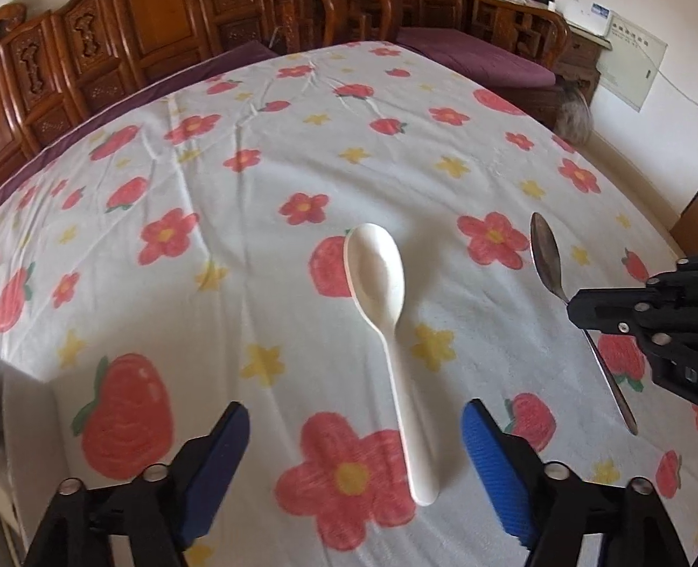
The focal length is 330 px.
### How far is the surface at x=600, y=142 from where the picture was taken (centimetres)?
120.1cm

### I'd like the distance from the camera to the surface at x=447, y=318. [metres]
0.185m

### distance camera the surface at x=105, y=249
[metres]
0.226m

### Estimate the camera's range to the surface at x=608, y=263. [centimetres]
21.0cm

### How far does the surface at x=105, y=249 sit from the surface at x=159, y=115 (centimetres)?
25.4cm

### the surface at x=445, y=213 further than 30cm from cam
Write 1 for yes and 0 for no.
0

